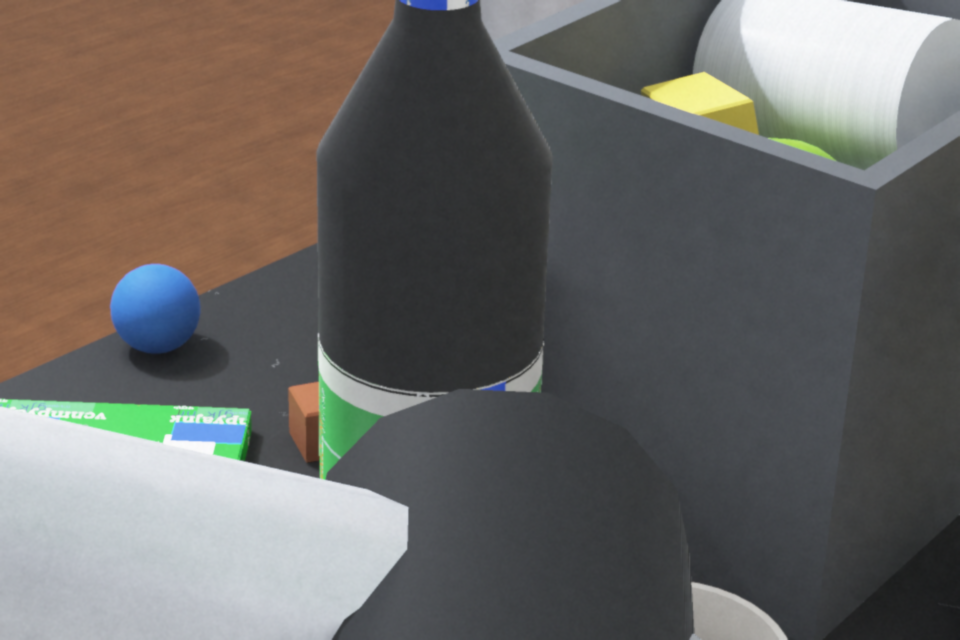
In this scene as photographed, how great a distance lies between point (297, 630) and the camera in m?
0.403

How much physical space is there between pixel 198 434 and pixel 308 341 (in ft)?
0.402

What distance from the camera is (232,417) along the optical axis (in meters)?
1.015

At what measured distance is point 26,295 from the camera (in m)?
3.070

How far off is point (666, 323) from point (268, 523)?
482 mm

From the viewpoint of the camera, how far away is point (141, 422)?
3.310ft

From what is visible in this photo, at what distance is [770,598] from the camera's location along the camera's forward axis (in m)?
0.897

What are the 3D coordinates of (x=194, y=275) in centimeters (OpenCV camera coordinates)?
(-43.4, -6.8, 313.9)

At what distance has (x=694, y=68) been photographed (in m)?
1.003

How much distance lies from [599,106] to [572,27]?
0.083 m

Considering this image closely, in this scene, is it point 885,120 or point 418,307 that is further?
point 885,120

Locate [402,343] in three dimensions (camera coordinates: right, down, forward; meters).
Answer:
(-0.029, 0.009, 0.761)

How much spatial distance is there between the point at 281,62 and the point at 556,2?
1101 mm

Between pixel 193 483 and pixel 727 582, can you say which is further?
pixel 727 582

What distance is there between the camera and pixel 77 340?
2961mm

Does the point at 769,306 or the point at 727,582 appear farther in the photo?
the point at 727,582

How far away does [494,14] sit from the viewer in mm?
2902
